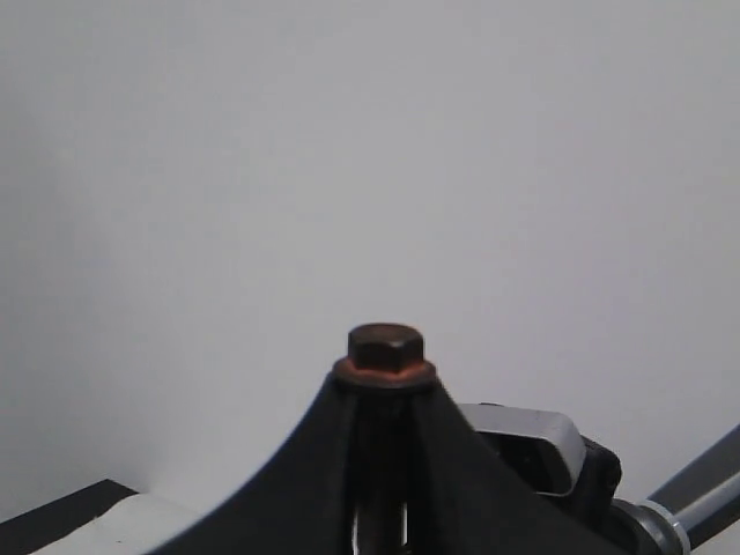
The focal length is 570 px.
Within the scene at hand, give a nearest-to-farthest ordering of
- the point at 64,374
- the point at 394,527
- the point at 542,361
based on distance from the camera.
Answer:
the point at 394,527 < the point at 542,361 < the point at 64,374

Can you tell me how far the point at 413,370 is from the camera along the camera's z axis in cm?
10.8

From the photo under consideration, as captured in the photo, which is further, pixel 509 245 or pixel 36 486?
pixel 36 486

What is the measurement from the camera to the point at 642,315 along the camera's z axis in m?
0.61

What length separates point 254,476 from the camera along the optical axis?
0.256 feet

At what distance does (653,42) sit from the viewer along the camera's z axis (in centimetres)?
56.3

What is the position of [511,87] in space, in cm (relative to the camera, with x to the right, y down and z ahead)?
(15.0, -17.6, 61.1)

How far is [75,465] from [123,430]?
0.10m

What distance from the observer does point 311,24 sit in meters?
0.67

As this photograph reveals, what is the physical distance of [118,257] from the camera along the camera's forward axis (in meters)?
0.80

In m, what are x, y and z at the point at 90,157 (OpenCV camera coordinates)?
(-0.382, -0.130, 0.785)

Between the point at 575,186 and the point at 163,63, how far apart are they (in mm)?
526

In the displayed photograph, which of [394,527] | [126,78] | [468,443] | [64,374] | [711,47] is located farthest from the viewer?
[64,374]

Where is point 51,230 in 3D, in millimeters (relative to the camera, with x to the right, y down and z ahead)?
(-454, -31, 819)

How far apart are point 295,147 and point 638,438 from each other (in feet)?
1.68

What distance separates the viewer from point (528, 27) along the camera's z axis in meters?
0.60

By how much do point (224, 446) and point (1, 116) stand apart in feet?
1.84

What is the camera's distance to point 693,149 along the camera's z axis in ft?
1.87

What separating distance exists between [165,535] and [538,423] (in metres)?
0.70

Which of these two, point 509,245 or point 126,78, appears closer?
point 509,245

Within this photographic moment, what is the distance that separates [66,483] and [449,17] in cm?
85.3

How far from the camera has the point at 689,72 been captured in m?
0.56

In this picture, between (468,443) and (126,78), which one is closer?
(468,443)
